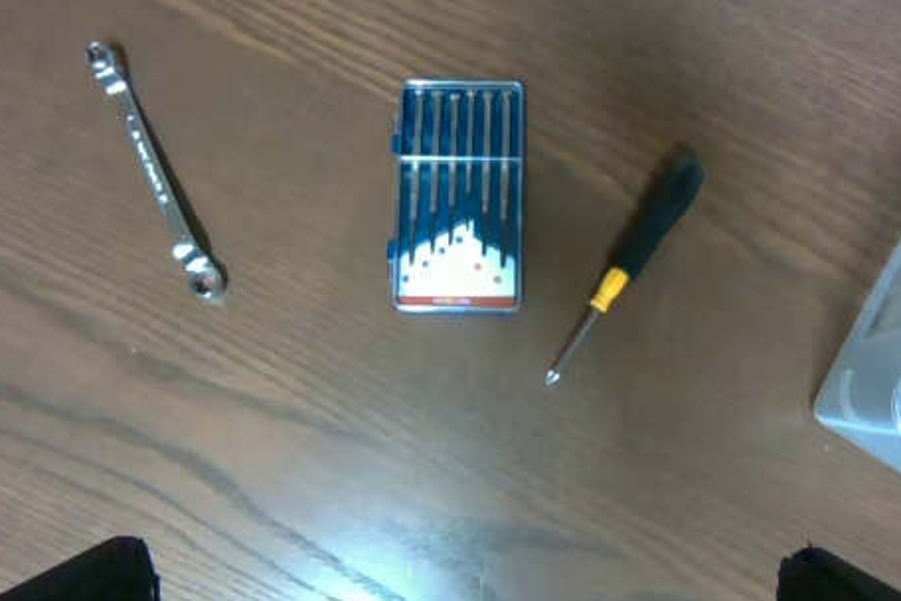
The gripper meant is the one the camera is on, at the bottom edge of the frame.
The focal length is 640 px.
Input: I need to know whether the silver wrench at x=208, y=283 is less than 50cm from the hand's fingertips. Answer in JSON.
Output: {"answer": true}
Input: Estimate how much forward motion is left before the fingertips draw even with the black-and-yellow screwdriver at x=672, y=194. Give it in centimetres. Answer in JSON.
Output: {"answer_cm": 29.7}
